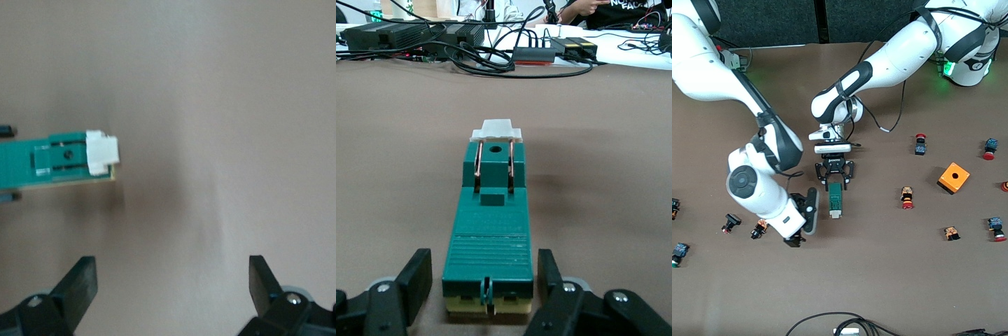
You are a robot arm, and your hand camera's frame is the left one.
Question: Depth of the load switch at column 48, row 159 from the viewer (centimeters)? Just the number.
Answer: 25.9

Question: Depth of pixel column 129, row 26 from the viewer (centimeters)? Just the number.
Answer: 30.7

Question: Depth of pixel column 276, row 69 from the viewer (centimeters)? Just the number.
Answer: 29.9

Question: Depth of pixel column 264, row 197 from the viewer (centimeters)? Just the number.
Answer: 28.4

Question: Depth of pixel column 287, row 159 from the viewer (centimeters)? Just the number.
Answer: 28.8

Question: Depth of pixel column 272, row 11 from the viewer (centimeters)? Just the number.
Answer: 30.6

